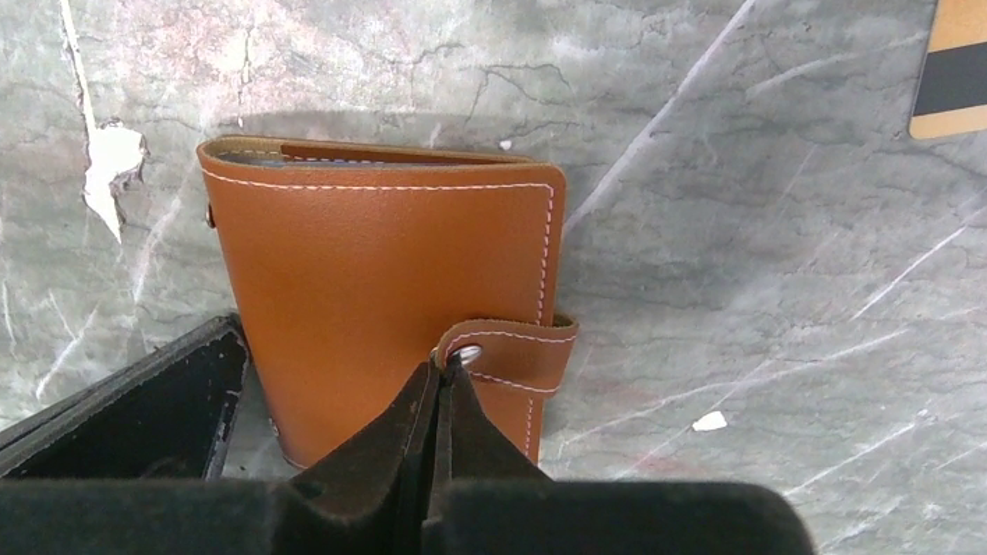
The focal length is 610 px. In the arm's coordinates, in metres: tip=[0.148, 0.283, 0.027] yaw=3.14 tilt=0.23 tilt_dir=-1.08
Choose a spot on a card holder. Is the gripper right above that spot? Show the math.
Card holder: at (385, 274)
Going straight down, the gripper lands at: (451, 322)
Error right in the picture ~ -0.012 m
Error up in the picture ~ 0.027 m
Picture right, in the arm's axes = (cos(yaw), sin(yaw)) = (cos(3.14), sin(3.14)) = (-1.000, 0.002)
Picture up, in the arm's axes = (-sin(yaw), cos(yaw)) = (-0.002, -1.000)
Move = error right * picture right + error up * picture up = -0.012 * (-1.000, 0.002) + 0.027 * (-0.002, -1.000) = (0.012, -0.027) m
New position = tip + move = (0.148, 0.283) + (0.012, -0.027) = (0.160, 0.256) m
Distance to move = sqrt(0.012**2 + (-0.027)**2) = 0.030 m
Lined up (within 0.02 m)? 0.030 >= 0.02, so no
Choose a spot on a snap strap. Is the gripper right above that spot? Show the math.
Snap strap: at (517, 350)
Going straight down, the gripper lands at: (451, 322)
Error right in the picture ~ 0.019 m
Error up in the picture ~ 0.005 m (measured parallel to the ground, though from here the point appears below the landing spot)
Picture right, in the arm's axes = (cos(yaw), sin(yaw)) = (cos(3.14), sin(3.14)) = (-1.000, 0.002)
Picture up, in the arm's axes = (-sin(yaw), cos(yaw)) = (-0.002, -1.000)
Move = error right * picture right + error up * picture up = 0.019 * (-1.000, 0.002) + 0.005 * (-0.002, -1.000) = (-0.019, -0.005) m
New position = tip + move = (0.148, 0.283) + (-0.019, -0.005) = (0.129, 0.278) m
Distance to move = sqrt((-0.019)**2 + (-0.005)**2) = 0.01965 m
Lined up (within 0.02 m)? 0.01965 < 0.02, so yes
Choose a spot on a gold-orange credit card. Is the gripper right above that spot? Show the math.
Gold-orange credit card: at (984, 50)
Going straight down, the gripper lands at: (451, 322)
Error right in the picture ~ 0.103 m
Error up in the picture ~ 0.073 m
Picture right, in the arm's axes = (cos(yaw), sin(yaw)) = (cos(3.14), sin(3.14)) = (-1.000, 0.002)
Picture up, in the arm's axes = (-sin(yaw), cos(yaw)) = (-0.002, -1.000)
Move = error right * picture right + error up * picture up = 0.103 * (-1.000, 0.002) + 0.073 * (-0.002, -1.000) = (-0.103, -0.073) m
New position = tip + move = (0.148, 0.283) + (-0.103, -0.073) = (0.045, 0.210) m
Distance to move = sqrt((-0.103)**2 + (-0.073)**2) = 0.126 m
Lined up (within 0.02 m)? 0.126 >= 0.02, so no
